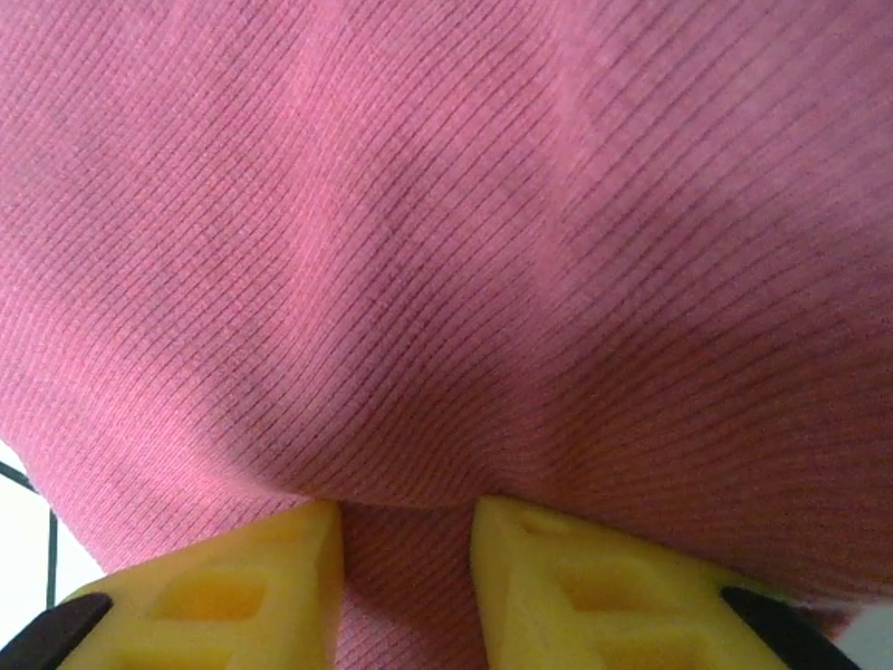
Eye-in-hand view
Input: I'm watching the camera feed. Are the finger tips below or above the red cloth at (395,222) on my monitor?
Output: below
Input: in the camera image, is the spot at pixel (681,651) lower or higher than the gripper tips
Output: lower
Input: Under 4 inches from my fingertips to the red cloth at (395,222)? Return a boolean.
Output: true
